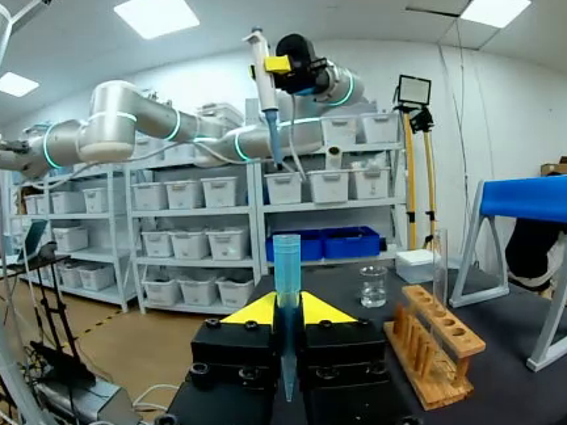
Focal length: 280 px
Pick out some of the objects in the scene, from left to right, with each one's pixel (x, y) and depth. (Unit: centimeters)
- white storage bin: [62, 202], 221.7 cm
- white storage bin: [72, 239], 232.7 cm
- white storage bin: [97, 277], 232.0 cm
- white storage bin: [148, 196], 218.0 cm
- white storage bin: [155, 243], 221.9 cm
- white storage bin: [158, 293], 210.3 cm
- white storage bin: [185, 194], 217.8 cm
- white storage bin: [185, 244], 213.0 cm
- white storage bin: [194, 293], 214.2 cm
- white storage bin: [219, 192], 213.7 cm
- white storage bin: [229, 243], 208.5 cm
- white storage bin: [232, 294], 211.9 cm
- white storage bin: [282, 188], 209.6 cm
- blue plastic bin: [311, 243], 199.8 cm
- white storage bin: [327, 186], 197.5 cm
- white storage bin: [336, 130], 207.9 cm
- blue plastic bin: [348, 242], 196.6 cm
- white storage bin: [370, 182], 200.6 cm
- white storage bin: [381, 127], 200.9 cm
- wooden test tube rack: [435, 349], 31.2 cm

